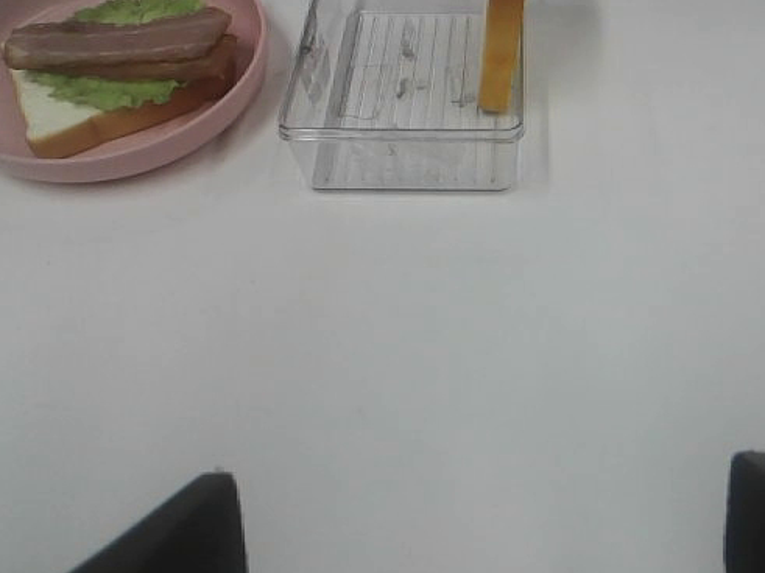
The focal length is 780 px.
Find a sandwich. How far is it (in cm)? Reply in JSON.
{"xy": [133, 63], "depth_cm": 46.1}
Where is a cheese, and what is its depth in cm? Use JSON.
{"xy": [507, 58], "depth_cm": 44.7}
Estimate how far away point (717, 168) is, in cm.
45.1
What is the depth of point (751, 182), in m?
0.444
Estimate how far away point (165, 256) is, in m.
0.424
